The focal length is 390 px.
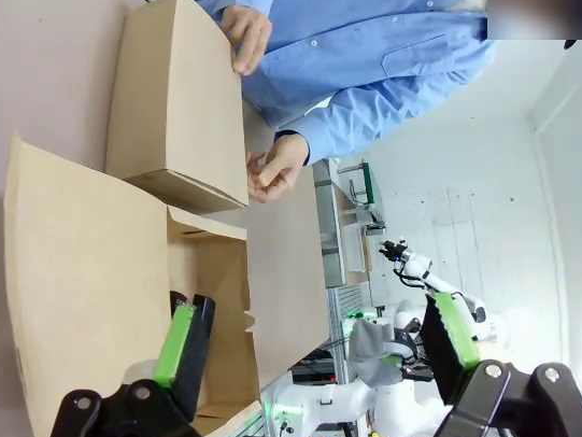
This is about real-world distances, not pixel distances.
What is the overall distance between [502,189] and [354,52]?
10.390 feet

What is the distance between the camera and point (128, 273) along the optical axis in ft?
0.89

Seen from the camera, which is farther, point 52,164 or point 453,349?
point 52,164

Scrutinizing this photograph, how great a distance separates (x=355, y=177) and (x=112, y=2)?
2210mm

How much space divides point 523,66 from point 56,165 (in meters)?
3.42

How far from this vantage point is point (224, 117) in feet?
1.58

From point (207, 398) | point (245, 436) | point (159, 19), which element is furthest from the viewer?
point (245, 436)

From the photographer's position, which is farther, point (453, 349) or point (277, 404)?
point (277, 404)

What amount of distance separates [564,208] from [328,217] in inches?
93.26

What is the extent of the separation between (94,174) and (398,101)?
0.64 metres

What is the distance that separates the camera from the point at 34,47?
11.66 inches

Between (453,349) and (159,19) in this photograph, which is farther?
(159,19)

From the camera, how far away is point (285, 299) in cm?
87.0

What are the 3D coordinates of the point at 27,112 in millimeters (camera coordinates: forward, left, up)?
(291, 242, 95)

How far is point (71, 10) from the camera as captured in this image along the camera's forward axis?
1.118ft

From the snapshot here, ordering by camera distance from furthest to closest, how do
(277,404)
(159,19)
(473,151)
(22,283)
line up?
(473,151), (277,404), (159,19), (22,283)

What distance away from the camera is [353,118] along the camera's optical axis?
2.330ft

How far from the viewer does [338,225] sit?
2091 millimetres

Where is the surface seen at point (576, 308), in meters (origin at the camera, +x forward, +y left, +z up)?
(2.709, -2.489, -0.804)

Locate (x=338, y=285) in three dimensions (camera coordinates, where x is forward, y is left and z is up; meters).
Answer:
(2.023, -0.248, -0.354)

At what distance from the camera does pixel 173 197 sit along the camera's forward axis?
0.45m

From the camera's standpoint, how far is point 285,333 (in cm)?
83.9

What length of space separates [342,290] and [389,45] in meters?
1.69
